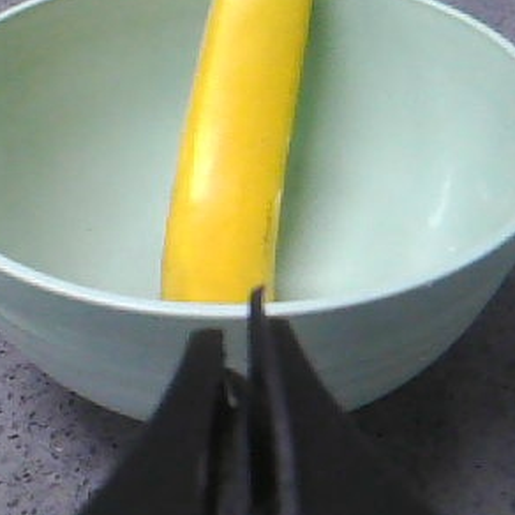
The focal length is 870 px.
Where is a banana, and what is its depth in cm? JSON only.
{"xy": [223, 223], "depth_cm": 28.6}
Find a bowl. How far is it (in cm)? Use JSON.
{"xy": [43, 126], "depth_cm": 33.3}
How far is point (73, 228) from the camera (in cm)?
32.9
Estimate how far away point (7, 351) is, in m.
0.315
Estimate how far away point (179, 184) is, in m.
0.304
